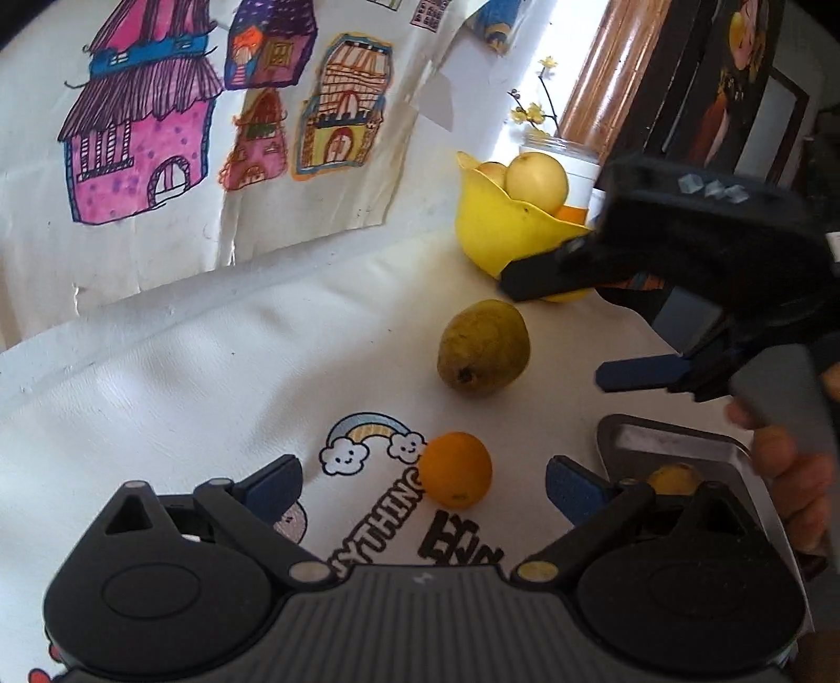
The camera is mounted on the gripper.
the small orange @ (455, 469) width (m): 0.032
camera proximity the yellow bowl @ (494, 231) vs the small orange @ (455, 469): small orange
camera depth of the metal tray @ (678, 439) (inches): 10.1
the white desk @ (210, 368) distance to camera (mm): 183
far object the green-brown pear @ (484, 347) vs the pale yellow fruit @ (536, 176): pale yellow fruit
